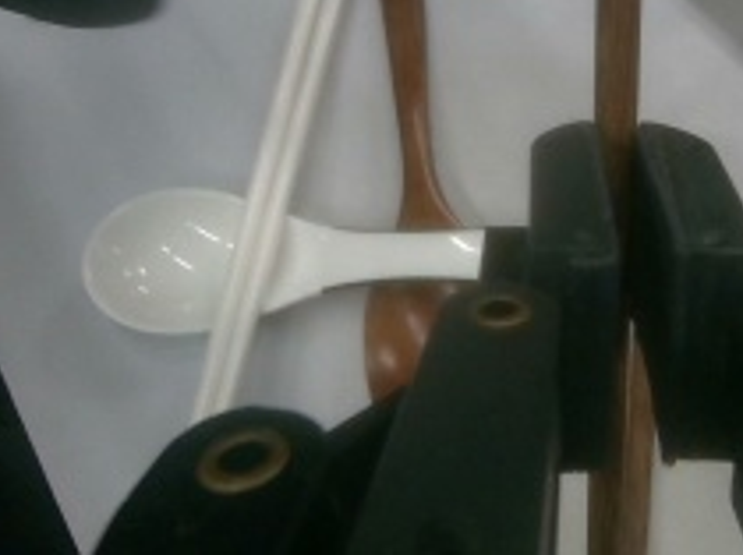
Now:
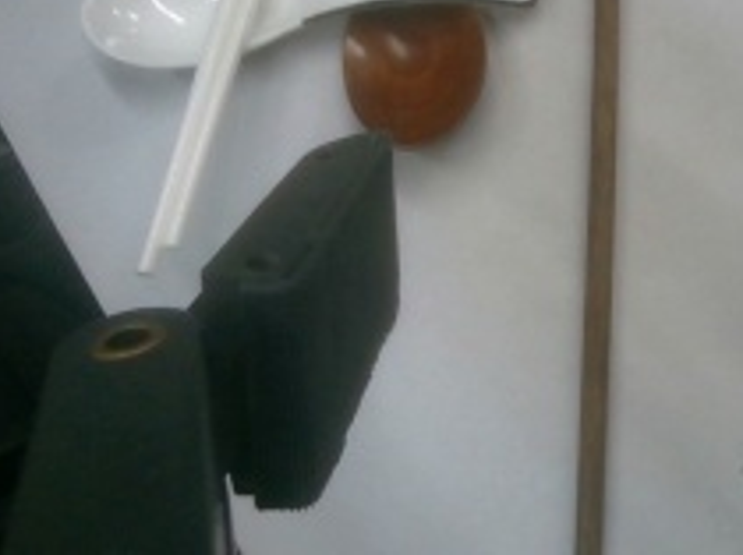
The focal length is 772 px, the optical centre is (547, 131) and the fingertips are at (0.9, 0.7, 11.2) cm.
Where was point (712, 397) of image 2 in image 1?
out of view
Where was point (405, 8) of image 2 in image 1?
[431, 289]
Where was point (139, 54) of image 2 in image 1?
[148, 315]
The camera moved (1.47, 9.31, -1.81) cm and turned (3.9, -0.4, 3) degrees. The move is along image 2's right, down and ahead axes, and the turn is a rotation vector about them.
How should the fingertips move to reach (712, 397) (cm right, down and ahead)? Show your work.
Match in image 1: out of view, so can't triangulate
Depth by eye ≈ 17.8 cm
Right of the camera = (x - centre x) * depth / focal length = (712 - 547) * 17.8 / 772 = 3.8 cm
Down from the camera = (y - centre y) * depth / focal length = (397 - 131) * 17.8 / 772 = 6.1 cm
Offset = (right, down, depth) - fingertips = (3.8, 6.1, 17.8) - (0.9, 0.7, 11.2) = (2.9, 5.4, 6.6) cm
Between the fingers? no
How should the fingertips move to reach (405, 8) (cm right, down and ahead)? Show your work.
Match in image 1: (431, 289)
Lens distortion: small
Without the rotation = (431, 289) rotated by (-3.9, 0.4, -3) degrees = (445, 350)
Disparity in y = 350 - 8 = 342 px
Pixels from centre = 350 - 131 = 219 px
Depth = (focal length * move down - pixels from centre * move ahead) / disparity = (772 * 9.31 - 219 * (-1.81)) / 342 = (7187.32 - (-396.39)) / 342 = 7583.71 / 342 = 22.2 cm
Right of the camera = (x - centre x) * depth / focal length = (405 - 547) * 22.2 / 772 = -4.1 cm
Down from the camera = (y - centre y) * depth / focal length = (8 - 131) * 22.2 / 772 = -3.5 cm
Offset = (right, down, depth) - fingertips = (-4.1, -3.5, 22.2) - (0.9, 0.7, 11.2) = (-5.0, -4.2, 11.0) cm
Between the fingers? no
